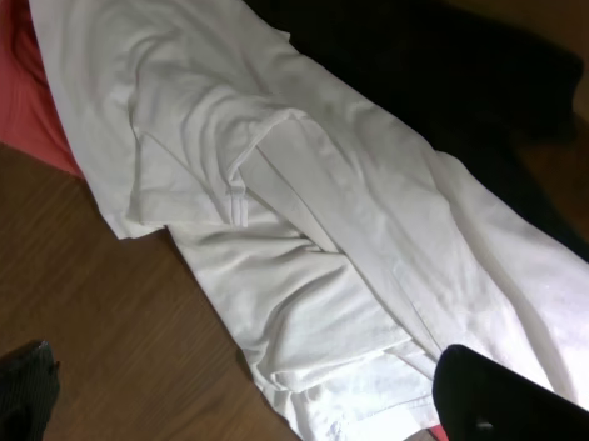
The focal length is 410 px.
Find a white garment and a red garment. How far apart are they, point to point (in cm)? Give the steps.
White garment: pixel (208, 118), depth ≈ 27.5 cm
Red garment: pixel (21, 120), depth ≈ 28.8 cm
Gap across the image ≈ 13.5 cm
Depth gap = 28.8 - 27.5 = 1.3 cm
Distance = √(gap across the image² + depth gap²) = √(13.5² + 1.3²) = 13.6 cm
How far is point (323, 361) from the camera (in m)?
0.282
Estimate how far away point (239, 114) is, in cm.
27.6
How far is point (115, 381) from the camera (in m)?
0.290
